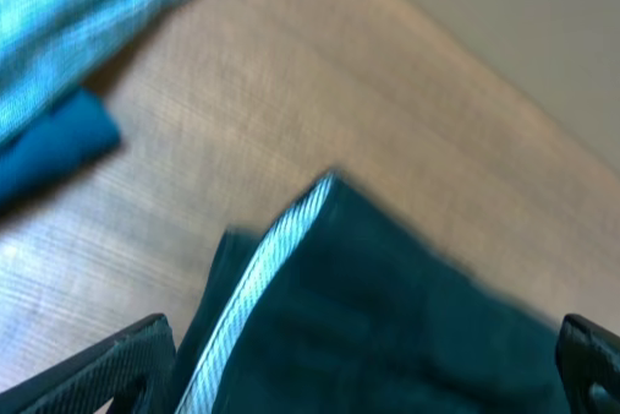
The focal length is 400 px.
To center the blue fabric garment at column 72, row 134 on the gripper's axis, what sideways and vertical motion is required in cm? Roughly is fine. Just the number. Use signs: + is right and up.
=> [-11, 3]
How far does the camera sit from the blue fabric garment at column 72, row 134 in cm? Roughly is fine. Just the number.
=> 14
